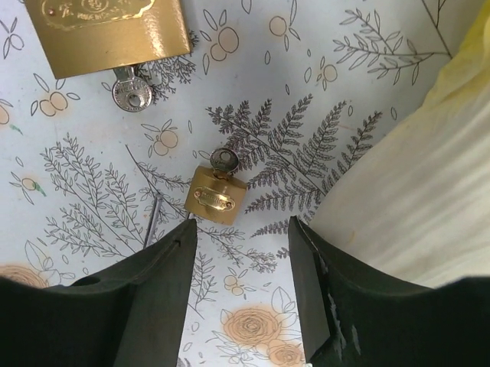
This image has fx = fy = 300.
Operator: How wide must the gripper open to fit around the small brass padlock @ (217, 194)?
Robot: 3.0 cm
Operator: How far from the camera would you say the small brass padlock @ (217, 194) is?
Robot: 16.4 cm
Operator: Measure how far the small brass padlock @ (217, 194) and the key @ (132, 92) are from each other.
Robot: 6.7 cm
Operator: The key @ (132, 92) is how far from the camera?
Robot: 14.6 cm
